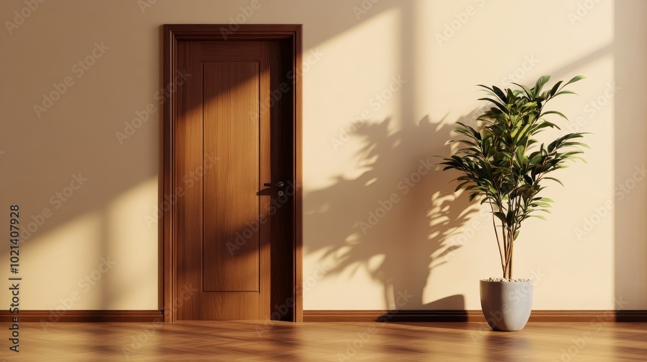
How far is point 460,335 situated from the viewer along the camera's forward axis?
3.70 metres

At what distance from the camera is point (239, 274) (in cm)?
428

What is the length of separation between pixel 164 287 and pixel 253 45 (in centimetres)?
186

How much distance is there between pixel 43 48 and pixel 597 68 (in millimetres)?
3973

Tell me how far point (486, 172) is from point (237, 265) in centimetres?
187

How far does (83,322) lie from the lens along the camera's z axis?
13.6ft

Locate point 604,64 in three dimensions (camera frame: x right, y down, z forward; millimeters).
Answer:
(2018, -838, 4230)

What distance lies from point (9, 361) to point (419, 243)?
2.63 meters

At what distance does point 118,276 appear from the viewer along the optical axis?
4.20m

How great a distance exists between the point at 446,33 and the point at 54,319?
3452 mm

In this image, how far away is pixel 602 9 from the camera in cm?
424

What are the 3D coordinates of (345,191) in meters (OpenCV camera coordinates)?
(0.16, 0.07, 4.22)

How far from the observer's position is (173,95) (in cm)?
425

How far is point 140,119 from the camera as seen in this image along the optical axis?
4223mm

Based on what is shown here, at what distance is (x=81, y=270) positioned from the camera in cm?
419

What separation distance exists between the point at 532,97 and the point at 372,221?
53.9 inches

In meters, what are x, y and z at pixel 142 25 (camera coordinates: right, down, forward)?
(-1.30, -1.12, 4.23)

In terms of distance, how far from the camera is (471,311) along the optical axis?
4.18 m
